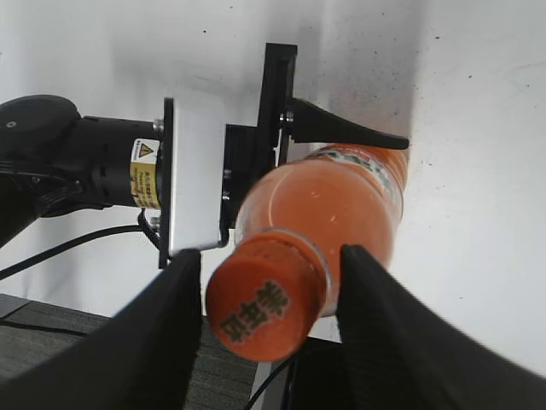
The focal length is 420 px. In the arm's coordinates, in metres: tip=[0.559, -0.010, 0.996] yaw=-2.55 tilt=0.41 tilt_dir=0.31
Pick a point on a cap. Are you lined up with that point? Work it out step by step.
Cap: at (260, 302)
Going straight down, the gripper lands at: (270, 277)
Error right in the picture ≈ 0.004 m
Error up in the picture ≈ 0.004 m
Picture right, in the arm's axes = (cos(yaw), sin(yaw)) = (cos(-2.55), sin(-2.55)) = (-0.830, -0.558)
Picture up, in the arm's axes = (-sin(yaw), cos(yaw)) = (0.558, -0.830)
Move = error right × picture right + error up × picture up = 0.004 × (-0.830, -0.558) + 0.004 × (0.558, -0.830) = (-0.001, -0.006) m
New position = tip + move = (0.559, -0.010) + (-0.001, -0.006) = (0.558, -0.016) m
Length of the move = √((-0.001)² + (-0.006)²) = 0.006 m
Lined up (within 0.02 m)? 0.006 < 0.02, so yes
